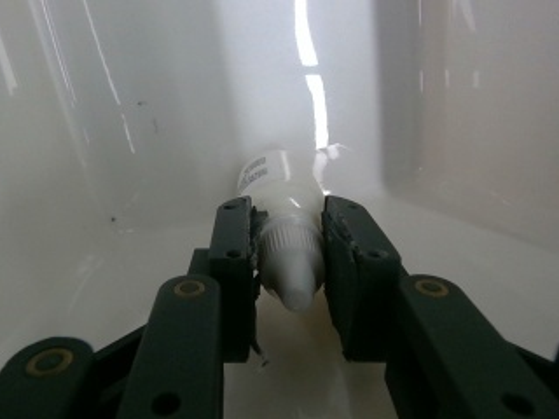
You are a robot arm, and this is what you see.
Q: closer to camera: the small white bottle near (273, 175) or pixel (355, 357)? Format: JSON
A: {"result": "pixel (355, 357)"}
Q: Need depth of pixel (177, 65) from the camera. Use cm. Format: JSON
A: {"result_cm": 15.3}
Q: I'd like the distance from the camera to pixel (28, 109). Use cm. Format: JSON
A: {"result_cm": 14.7}
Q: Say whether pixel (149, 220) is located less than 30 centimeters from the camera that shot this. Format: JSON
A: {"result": true}
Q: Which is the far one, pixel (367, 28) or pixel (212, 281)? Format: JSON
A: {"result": "pixel (367, 28)"}
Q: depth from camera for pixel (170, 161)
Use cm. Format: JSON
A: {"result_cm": 16.4}
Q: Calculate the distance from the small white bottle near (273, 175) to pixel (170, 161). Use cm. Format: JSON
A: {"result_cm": 5.5}
